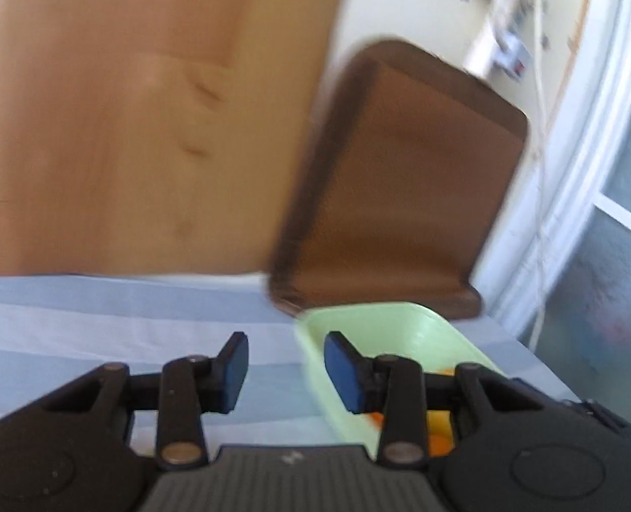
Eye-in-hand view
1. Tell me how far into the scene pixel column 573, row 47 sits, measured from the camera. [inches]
18 inches.
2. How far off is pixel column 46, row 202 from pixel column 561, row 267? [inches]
28 inches.
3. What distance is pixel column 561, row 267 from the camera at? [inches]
21 inches.
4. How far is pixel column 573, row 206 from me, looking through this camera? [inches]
20 inches.
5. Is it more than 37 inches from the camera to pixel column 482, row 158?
Nope.
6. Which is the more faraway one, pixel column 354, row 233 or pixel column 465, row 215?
Pixel column 465, row 215.
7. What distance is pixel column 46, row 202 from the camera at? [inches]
11 inches.
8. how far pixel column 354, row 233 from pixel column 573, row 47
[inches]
21 inches.
